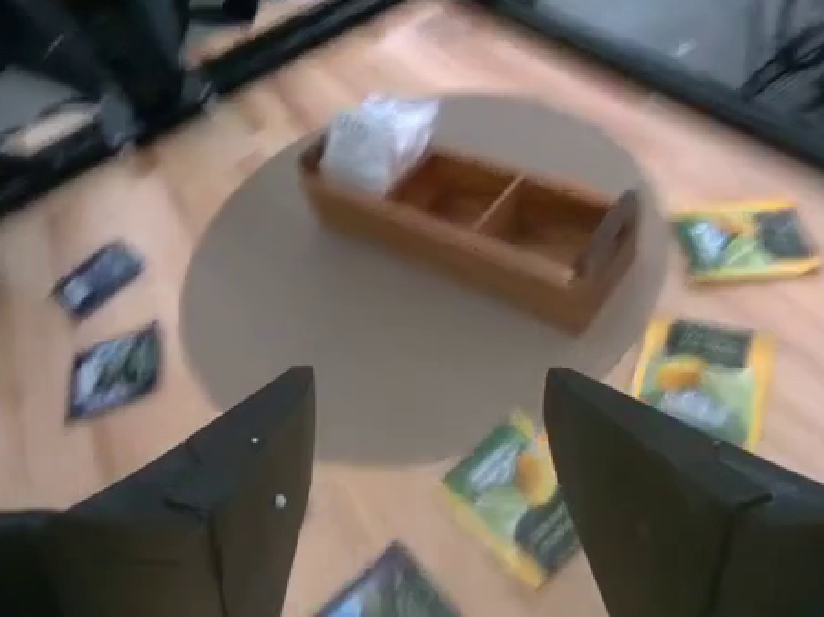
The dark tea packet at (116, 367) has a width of 3.0 in.
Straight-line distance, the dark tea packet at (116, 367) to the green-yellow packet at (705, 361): 16.1 in.
